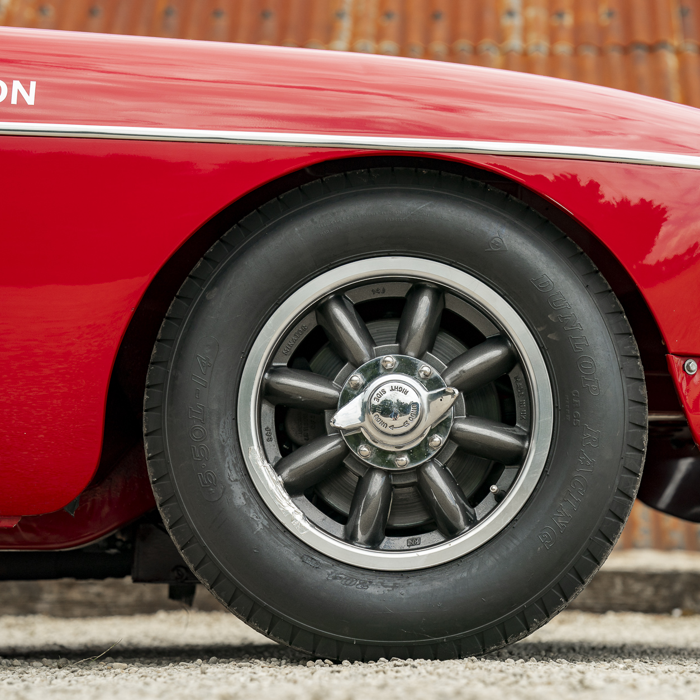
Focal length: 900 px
A straight line from the polished wheel rim at pixel 396,414 to the black tire at pixel 457,585 would be 21.7 centimeters long.
The black tire is roughly 60.8 centimeters across.
Measured across, the polished wheel rim comes to 39.0 centimeters.
